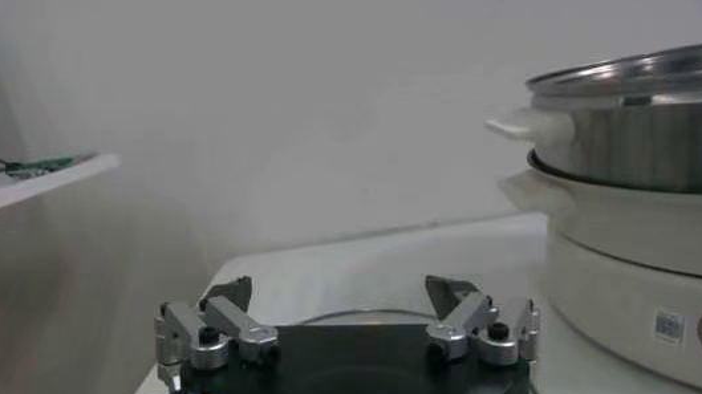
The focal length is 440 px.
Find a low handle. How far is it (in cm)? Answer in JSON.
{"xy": [544, 128], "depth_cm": 33.1}
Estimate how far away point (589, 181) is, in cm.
31.7
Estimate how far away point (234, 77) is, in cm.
69.1
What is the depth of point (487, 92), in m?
0.655
